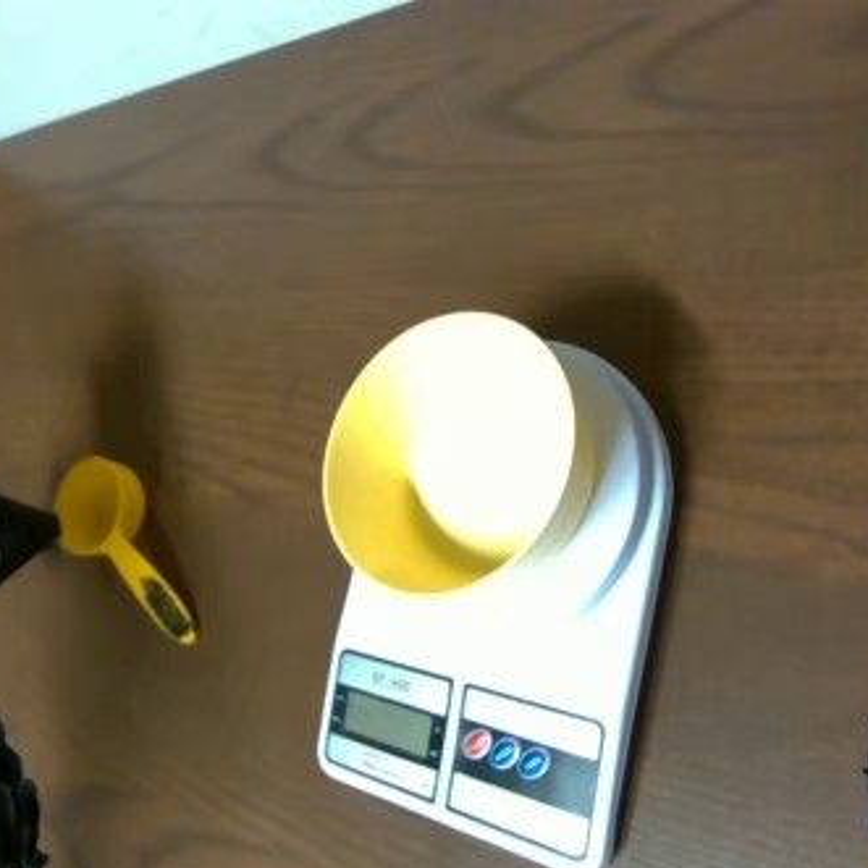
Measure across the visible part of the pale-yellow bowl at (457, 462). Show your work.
Real span ~ 11.1 cm
Edges: (417, 325), (480, 579)
Span in pixels = sqrt((480 - 417)**2 + (579 - 325)**2) = 262 px
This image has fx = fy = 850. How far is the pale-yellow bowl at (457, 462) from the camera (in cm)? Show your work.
Distance from the camera = focal length * real span / span in pixels = 850 * 11.1 / 262 = 36.0 cm
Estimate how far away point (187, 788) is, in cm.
48.3
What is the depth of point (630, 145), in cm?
43.4
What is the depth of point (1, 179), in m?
0.871
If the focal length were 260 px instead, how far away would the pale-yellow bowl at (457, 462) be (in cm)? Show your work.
Distance from the camera = focal length * real span / span in pixels = 260 * 11.1 / 262 = 11.0 cm
